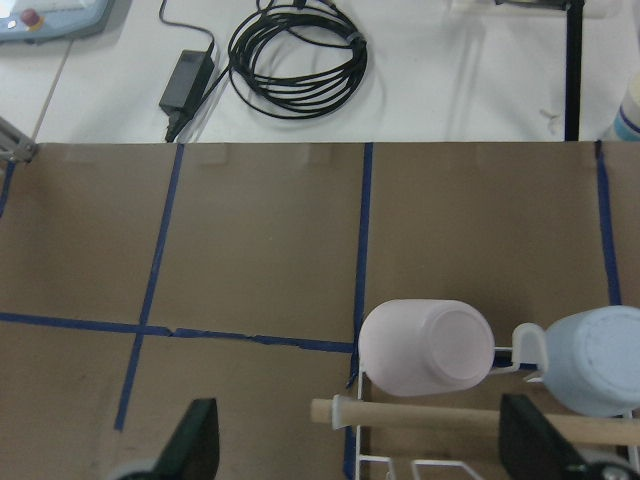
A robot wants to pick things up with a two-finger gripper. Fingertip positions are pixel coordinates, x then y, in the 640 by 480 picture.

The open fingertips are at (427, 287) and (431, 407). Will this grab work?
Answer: Yes

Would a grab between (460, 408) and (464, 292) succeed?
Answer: Yes

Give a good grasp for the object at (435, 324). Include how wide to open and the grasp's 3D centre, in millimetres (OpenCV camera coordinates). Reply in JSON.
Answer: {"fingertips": [[419, 288], [424, 406]], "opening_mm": 82, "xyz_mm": [71, 74, 328]}

